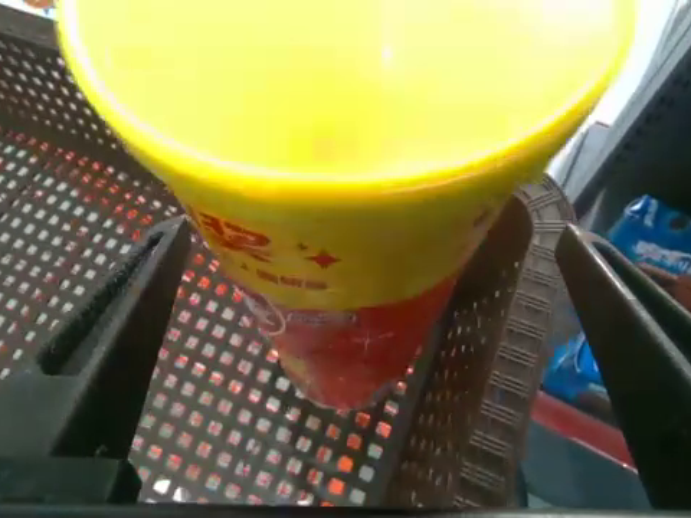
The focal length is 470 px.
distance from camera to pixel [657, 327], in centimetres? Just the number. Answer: 9.1
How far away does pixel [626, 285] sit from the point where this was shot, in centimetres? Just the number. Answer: 10.3
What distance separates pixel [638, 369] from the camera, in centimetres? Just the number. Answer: 9.4
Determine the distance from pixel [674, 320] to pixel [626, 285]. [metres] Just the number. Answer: 0.012
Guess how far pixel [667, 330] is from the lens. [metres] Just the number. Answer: 0.093
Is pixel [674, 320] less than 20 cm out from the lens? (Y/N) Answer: Y
